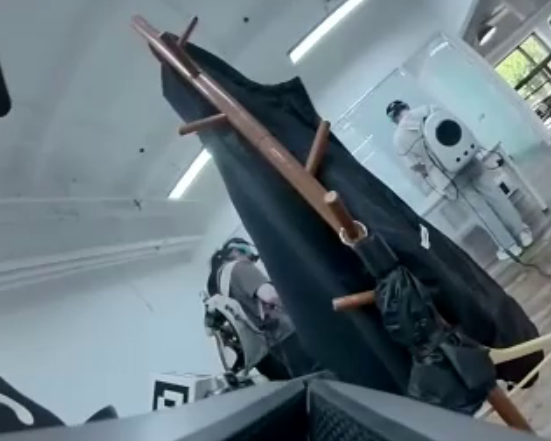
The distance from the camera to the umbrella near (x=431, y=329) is 0.3 metres.
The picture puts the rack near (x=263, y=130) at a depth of 0.4 metres.
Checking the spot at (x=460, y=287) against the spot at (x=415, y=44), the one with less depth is the spot at (x=460, y=287).
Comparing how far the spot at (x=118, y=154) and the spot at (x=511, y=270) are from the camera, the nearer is the spot at (x=511, y=270).
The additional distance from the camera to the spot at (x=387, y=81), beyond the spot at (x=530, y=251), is 2.3 metres.
